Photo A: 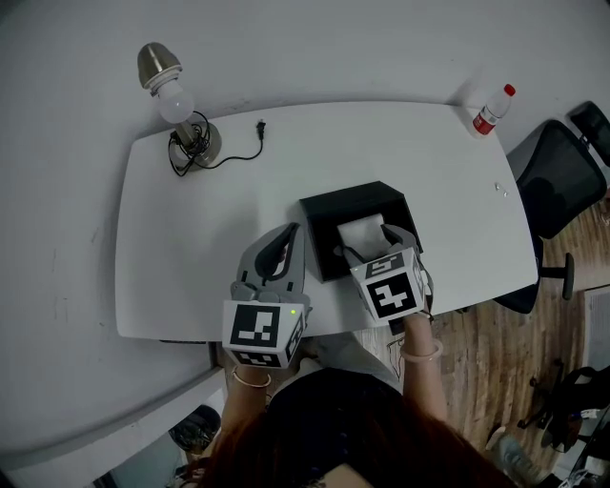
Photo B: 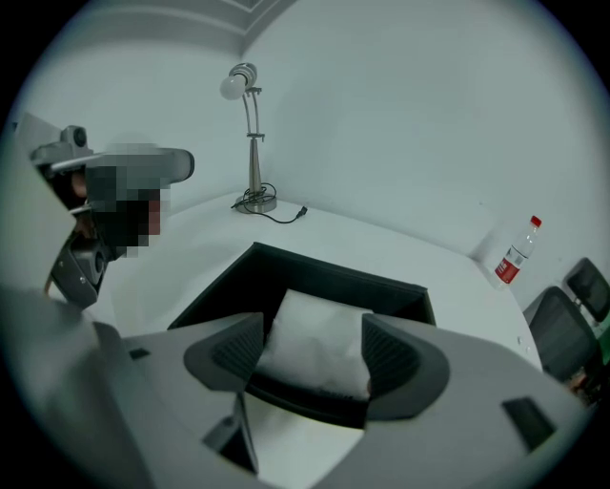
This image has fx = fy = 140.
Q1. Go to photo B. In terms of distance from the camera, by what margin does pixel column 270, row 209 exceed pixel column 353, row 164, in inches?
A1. Approx. 3.0 in.

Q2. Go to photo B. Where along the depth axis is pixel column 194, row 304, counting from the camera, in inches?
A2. Approx. 3.7 in.

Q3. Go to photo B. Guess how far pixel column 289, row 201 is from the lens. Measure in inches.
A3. Approx. 23.3 in.

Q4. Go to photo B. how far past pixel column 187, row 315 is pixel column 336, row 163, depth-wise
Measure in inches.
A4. Approx. 13.6 in.

